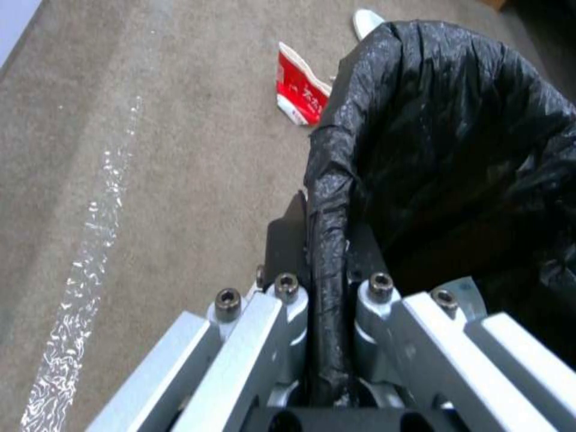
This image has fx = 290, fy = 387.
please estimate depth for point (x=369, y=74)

12.3 centimeters.

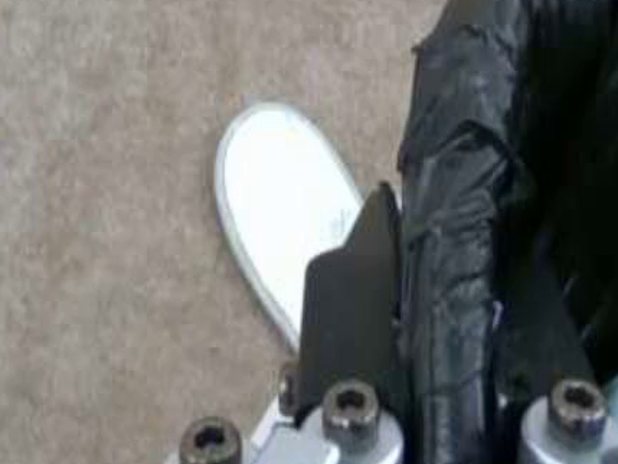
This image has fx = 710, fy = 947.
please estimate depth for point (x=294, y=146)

55.7 centimeters.

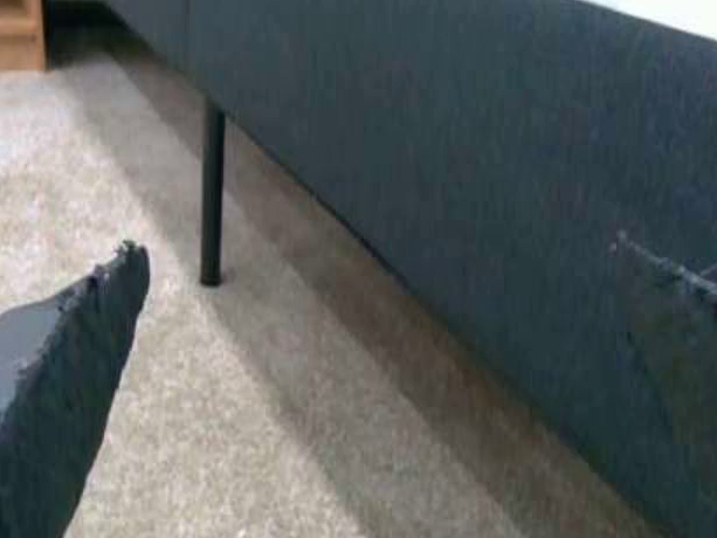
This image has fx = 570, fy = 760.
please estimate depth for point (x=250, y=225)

79.5 centimeters.

